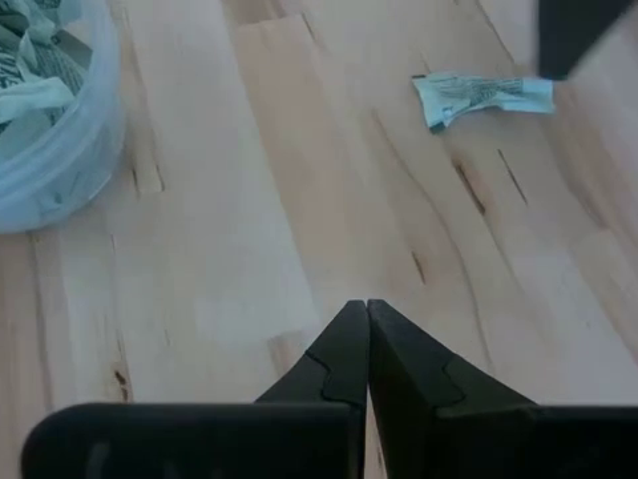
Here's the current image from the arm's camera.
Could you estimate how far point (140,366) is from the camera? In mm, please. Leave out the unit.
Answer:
153
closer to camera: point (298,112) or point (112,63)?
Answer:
point (112,63)
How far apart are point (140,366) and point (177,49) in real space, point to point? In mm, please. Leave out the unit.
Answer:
143
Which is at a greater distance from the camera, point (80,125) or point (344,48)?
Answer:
point (344,48)
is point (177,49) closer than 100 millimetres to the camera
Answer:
Nope
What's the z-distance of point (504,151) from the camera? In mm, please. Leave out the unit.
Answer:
192
